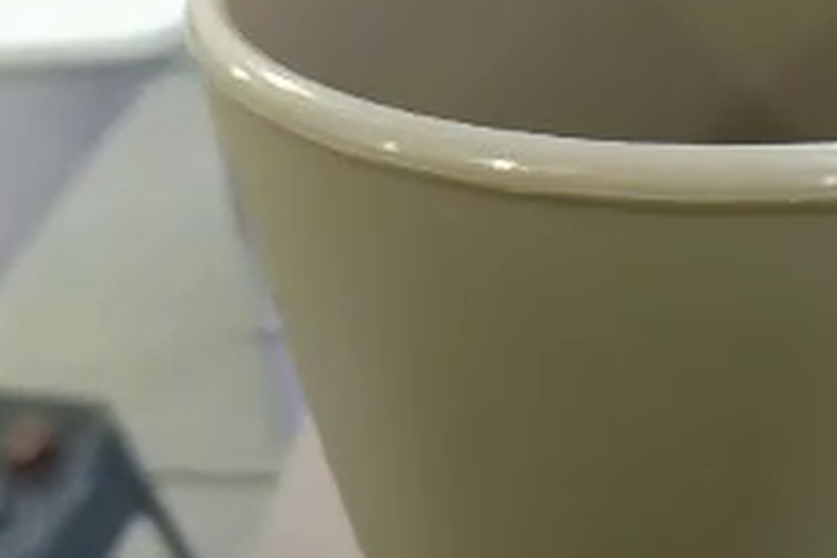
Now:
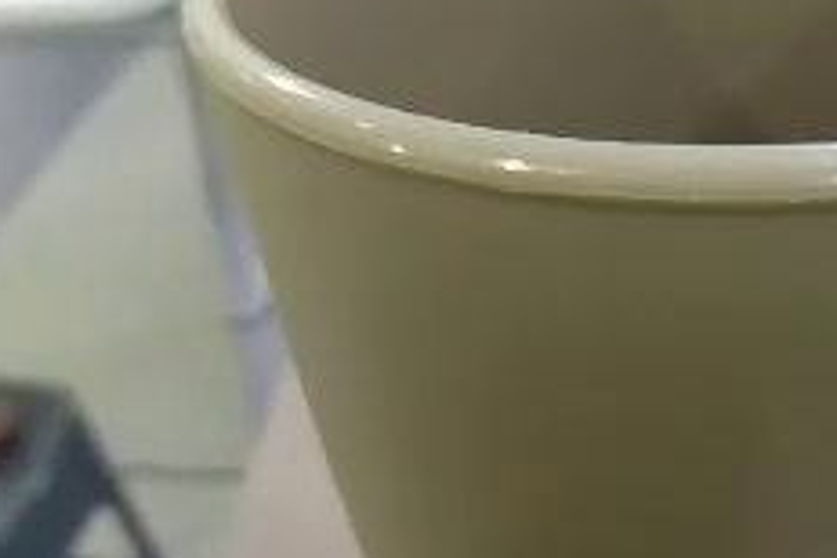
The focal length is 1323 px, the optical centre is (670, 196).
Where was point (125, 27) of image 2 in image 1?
[150, 59]
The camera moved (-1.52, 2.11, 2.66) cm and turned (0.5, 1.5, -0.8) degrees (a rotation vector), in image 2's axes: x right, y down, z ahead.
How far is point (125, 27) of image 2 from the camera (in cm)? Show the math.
Same point in image 1: (150, 59)
Lens distortion: too large to triangulate
Depth by eye ≈ 75.9 cm
